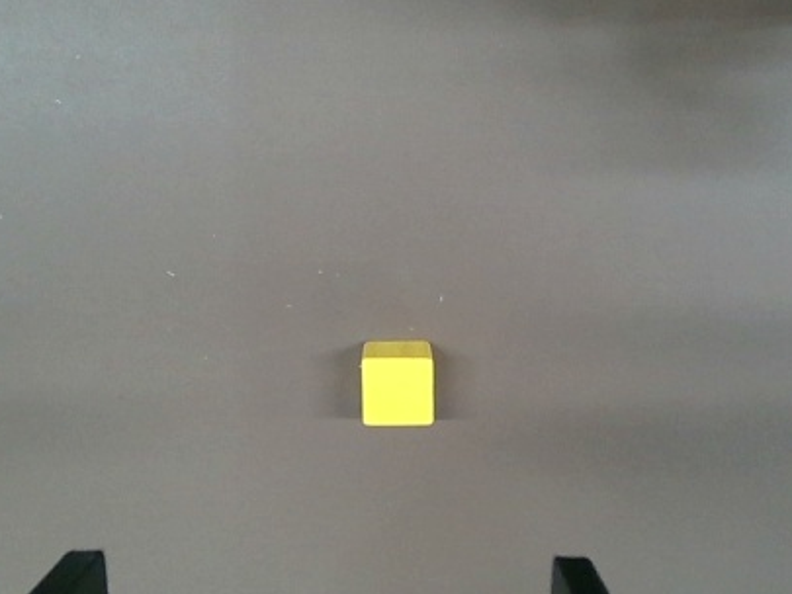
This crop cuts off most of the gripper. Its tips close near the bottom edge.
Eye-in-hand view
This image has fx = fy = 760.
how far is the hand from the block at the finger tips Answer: 35.7 centimeters
